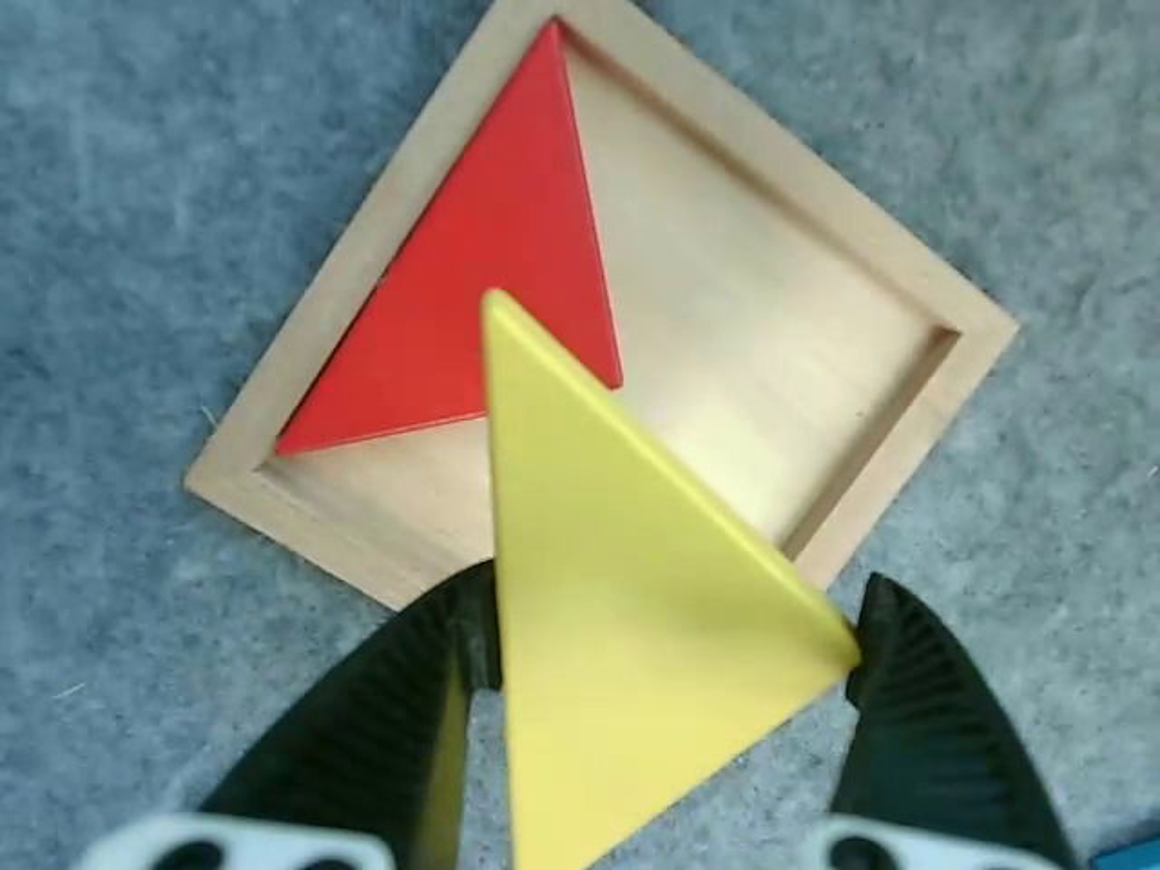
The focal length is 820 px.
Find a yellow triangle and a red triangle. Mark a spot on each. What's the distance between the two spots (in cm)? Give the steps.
Yellow triangle: at (666, 638), depth ≈ 11.2 cm
Red triangle: at (510, 225), depth ≈ 15.1 cm
Offset across the image ≈ 7.1 cm
Depth offset = 15.1 − 11.2 = 3.9 cm
Total distance = √(offset across the image² + depth offset²) = √(7.1² + 3.9²) = 8.1 cm
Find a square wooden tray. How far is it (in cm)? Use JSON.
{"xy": [803, 348], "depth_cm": 17.1}
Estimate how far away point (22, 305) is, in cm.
15.3
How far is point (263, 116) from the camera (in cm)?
15.2
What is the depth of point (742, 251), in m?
0.166
